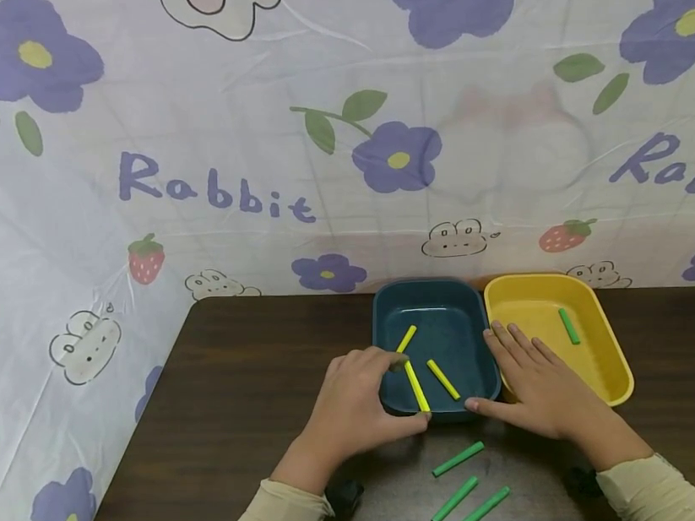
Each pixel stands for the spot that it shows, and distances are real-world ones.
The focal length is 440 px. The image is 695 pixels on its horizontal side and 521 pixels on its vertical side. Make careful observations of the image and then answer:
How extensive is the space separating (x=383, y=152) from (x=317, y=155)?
0.263ft

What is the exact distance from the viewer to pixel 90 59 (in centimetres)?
47.6

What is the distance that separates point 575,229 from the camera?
0.600 meters

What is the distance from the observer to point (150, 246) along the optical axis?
27.01 inches

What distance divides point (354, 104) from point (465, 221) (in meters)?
0.232

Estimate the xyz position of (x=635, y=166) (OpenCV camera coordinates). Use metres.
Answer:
(0.351, -0.128, 0.509)

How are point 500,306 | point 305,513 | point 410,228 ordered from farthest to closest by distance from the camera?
point 500,306, point 410,228, point 305,513

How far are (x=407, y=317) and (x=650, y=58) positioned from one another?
0.480 m

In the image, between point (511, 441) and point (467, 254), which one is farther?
point (467, 254)

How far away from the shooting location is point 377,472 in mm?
532

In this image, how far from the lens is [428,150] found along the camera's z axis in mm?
506

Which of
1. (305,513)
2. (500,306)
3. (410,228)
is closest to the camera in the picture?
(305,513)

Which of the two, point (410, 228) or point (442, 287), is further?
point (442, 287)

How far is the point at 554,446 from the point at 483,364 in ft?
0.477

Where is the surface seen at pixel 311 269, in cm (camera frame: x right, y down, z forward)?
(-5.6, 1.7, 72.2)

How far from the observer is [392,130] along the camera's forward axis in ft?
1.619

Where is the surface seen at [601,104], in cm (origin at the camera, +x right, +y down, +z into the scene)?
(26.8, -18.2, 44.5)

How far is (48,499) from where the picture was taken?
0.484 metres

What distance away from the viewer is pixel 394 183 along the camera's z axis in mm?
549

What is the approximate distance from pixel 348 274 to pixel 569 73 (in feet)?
1.431

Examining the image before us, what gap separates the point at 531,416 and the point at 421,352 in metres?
0.204

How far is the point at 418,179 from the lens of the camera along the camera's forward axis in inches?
21.24
